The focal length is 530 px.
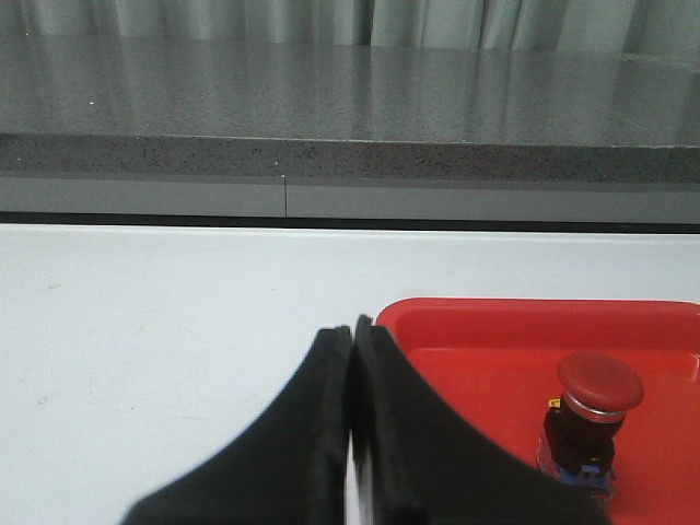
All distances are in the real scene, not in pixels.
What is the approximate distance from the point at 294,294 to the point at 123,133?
23.2 cm

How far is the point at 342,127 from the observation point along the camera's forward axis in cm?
55.5

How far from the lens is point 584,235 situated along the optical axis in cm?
56.6

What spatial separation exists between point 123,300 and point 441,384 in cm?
26.2

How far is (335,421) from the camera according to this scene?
0.082 m

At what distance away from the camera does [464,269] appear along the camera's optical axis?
1.630 feet

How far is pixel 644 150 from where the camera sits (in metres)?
0.518

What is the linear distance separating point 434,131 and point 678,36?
2.913 ft

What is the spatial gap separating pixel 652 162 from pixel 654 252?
8.8 centimetres

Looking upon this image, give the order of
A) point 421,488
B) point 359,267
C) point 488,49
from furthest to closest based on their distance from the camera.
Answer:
point 488,49
point 359,267
point 421,488

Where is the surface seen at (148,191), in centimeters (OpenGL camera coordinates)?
(-20.6, 4.7, -54.8)

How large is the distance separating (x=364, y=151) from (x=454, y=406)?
0.262 m

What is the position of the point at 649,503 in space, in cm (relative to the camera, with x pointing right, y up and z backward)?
(15.7, -14.0, -28.4)

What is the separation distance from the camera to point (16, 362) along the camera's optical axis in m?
0.369

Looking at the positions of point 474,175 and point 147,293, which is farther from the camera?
point 474,175

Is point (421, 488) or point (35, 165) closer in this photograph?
point (421, 488)

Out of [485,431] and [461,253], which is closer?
[485,431]

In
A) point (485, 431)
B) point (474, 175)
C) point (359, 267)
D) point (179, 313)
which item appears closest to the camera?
point (485, 431)

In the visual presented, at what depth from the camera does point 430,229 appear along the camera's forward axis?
57.5 cm

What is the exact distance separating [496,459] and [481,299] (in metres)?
0.337

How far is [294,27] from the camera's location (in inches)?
42.90

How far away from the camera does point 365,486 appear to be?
89 millimetres

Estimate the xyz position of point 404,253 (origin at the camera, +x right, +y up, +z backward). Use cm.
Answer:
(5.2, -1.5, -52.1)
